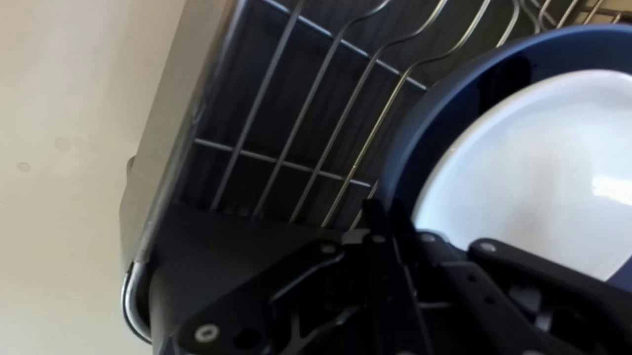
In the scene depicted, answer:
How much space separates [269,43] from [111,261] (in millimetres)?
202

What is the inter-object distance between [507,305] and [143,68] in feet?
0.732

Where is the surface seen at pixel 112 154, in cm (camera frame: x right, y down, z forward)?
(-13.4, -1.6, 23.6)

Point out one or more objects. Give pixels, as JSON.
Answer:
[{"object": "purple bowl", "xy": [424, 142]}]

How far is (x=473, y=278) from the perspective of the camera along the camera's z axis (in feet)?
0.319

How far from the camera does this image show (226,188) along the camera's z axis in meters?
0.241

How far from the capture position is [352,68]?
0.241 metres

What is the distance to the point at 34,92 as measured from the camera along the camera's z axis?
203 mm

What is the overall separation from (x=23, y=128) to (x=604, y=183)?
316mm

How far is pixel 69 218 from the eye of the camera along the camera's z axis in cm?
24.5

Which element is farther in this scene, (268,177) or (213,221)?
(268,177)

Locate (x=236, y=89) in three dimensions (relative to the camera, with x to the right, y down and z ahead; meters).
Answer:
(-0.048, -0.053, 0.213)

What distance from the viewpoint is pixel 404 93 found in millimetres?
270

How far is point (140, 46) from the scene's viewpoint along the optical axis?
0.699ft

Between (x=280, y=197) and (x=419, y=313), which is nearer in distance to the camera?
(x=419, y=313)

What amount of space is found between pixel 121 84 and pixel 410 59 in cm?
19.1

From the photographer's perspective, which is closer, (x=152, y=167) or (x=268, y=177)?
(x=152, y=167)

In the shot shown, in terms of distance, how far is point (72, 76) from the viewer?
206 mm
